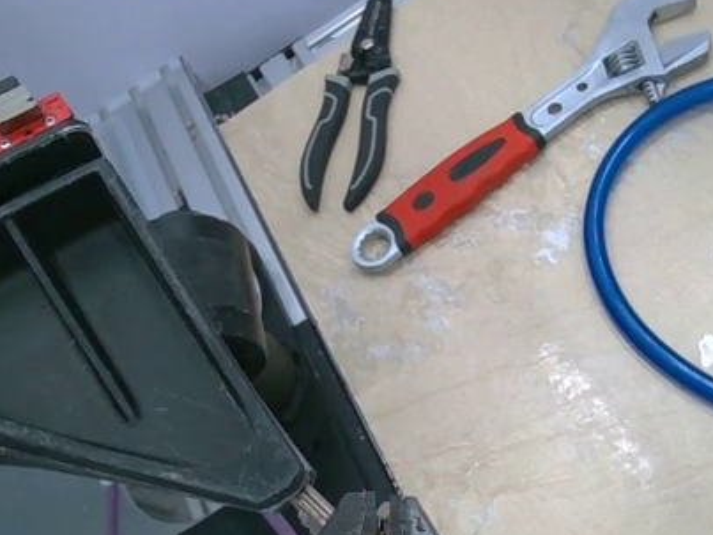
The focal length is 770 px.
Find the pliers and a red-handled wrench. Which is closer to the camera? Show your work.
Pliers: pixel (367, 68), depth ≈ 52.3 cm
Red-handled wrench: pixel (632, 64), depth ≈ 45.1 cm
Comparison: 45.1 < 52.3
Closer to the camera: red-handled wrench
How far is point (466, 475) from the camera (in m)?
0.416
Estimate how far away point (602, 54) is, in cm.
46.2
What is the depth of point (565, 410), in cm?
40.9
